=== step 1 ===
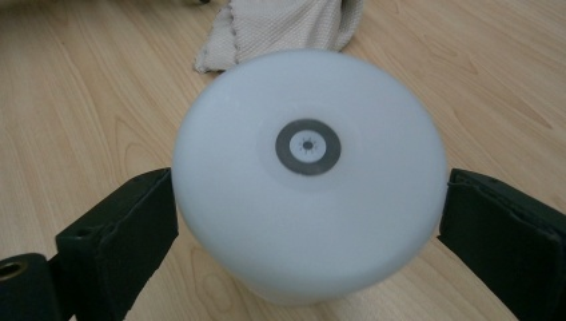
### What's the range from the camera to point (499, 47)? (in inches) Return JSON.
{"result_in": 10.8}

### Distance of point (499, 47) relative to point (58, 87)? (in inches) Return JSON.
{"result_in": 16.0}

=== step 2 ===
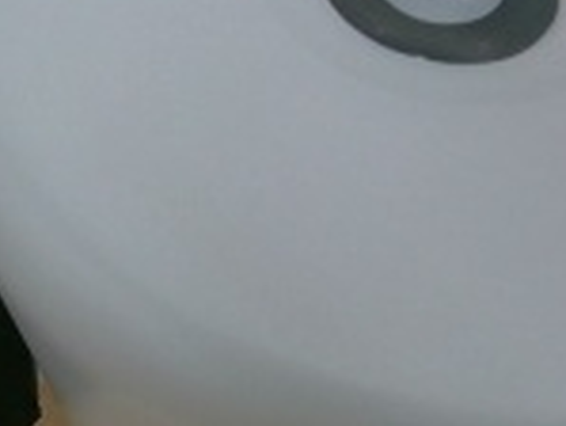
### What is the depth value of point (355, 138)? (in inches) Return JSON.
{"result_in": 2.0}

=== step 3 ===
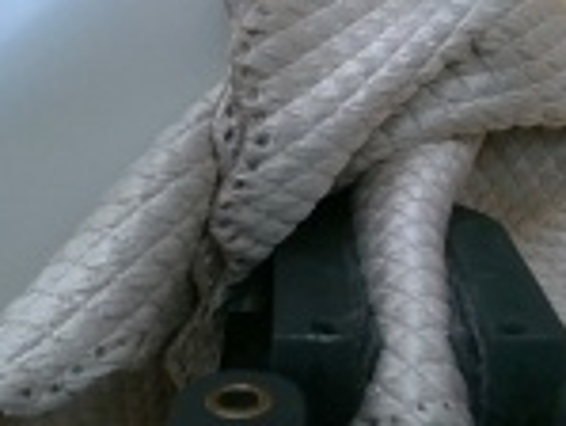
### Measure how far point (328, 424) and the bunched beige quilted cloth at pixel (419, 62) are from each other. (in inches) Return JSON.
{"result_in": 1.5}

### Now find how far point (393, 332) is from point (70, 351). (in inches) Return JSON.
{"result_in": 1.2}

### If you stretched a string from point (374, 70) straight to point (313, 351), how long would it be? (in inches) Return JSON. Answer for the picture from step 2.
{"result_in": 0.8}

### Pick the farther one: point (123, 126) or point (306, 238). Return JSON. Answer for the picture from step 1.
{"result": "point (123, 126)"}

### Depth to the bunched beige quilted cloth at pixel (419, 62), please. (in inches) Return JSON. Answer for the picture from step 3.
{"result_in": 3.5}

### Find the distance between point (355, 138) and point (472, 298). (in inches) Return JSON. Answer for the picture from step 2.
{"result_in": 0.5}

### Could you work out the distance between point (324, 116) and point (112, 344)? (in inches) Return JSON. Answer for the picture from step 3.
{"result_in": 1.2}

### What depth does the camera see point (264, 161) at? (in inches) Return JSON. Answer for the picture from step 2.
{"result_in": 2.0}

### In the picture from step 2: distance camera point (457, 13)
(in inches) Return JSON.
{"result_in": 2.2}

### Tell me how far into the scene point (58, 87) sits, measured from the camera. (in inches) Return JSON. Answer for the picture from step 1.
{"result_in": 9.9}

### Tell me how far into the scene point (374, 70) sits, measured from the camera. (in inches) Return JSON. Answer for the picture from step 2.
{"result_in": 2.1}

